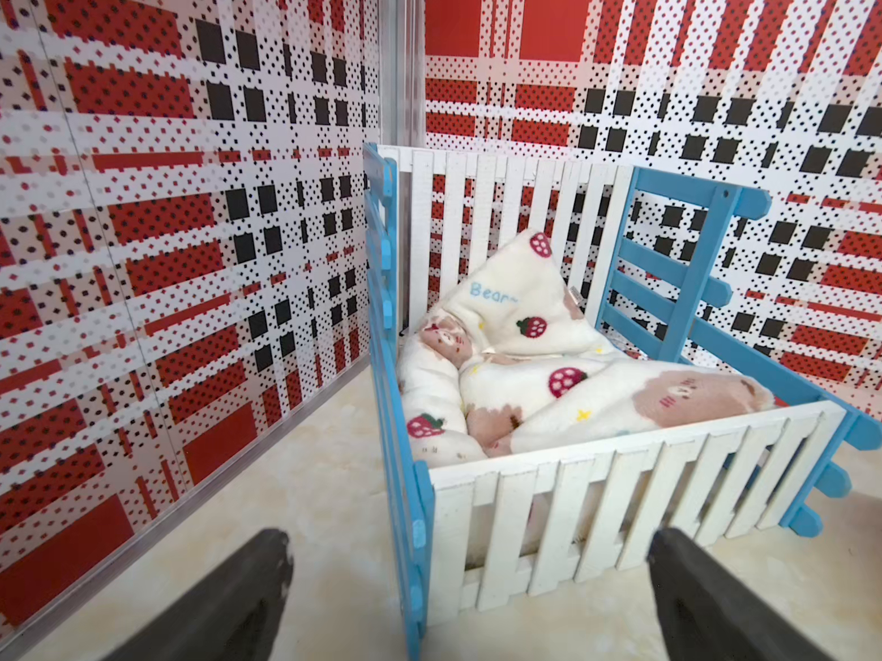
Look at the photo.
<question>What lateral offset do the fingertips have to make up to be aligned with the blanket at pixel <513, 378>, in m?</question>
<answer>right 0.041</answer>
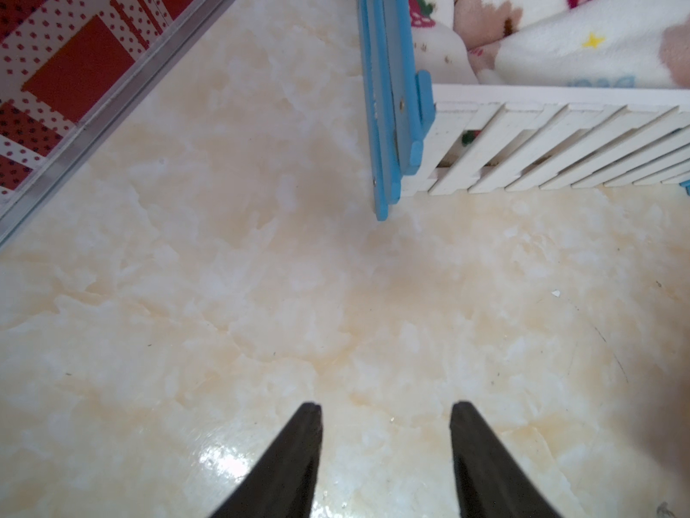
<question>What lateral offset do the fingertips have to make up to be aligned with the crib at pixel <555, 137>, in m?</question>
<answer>right 0.092</answer>
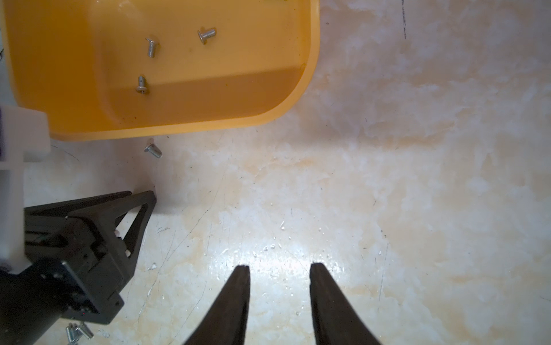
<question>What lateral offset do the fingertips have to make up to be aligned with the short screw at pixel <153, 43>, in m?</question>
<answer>left 0.127</answer>
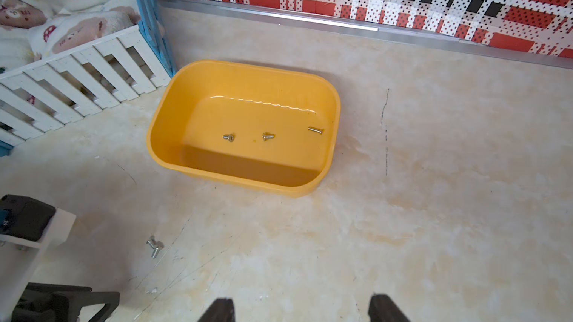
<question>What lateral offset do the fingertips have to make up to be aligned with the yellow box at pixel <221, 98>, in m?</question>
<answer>left 0.129</answer>
